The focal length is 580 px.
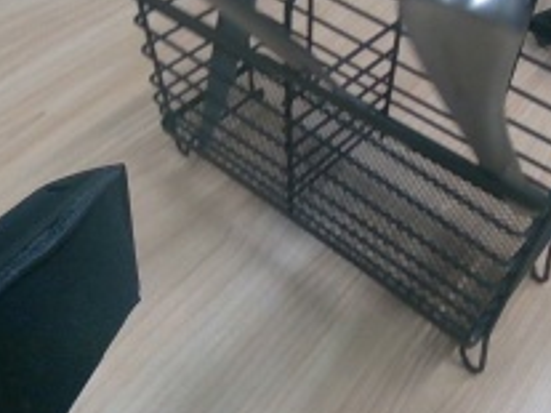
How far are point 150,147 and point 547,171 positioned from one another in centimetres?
23.2

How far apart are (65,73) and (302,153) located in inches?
6.85

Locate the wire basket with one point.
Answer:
(363, 174)

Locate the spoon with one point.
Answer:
(469, 54)

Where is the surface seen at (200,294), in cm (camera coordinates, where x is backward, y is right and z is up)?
(-29.2, -3.5, -4.3)

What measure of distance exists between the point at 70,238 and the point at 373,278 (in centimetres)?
22.6

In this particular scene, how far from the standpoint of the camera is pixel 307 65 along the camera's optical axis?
19.2 cm

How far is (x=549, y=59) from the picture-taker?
0.384 m

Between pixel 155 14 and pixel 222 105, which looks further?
pixel 155 14

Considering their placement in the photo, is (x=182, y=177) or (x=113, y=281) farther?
(x=182, y=177)

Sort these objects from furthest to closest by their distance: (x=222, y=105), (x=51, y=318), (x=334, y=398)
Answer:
1. (x=222, y=105)
2. (x=334, y=398)
3. (x=51, y=318)

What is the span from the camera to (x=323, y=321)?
0.279 m

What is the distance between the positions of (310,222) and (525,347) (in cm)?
12.4

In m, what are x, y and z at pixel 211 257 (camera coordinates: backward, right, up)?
(-0.305, -0.032, -0.026)

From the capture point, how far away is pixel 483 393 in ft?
0.829

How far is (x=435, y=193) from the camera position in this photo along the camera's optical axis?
32.0 centimetres

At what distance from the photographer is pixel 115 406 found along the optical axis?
0.262 m

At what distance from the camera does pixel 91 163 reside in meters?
0.348

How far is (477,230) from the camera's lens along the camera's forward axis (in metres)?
0.304
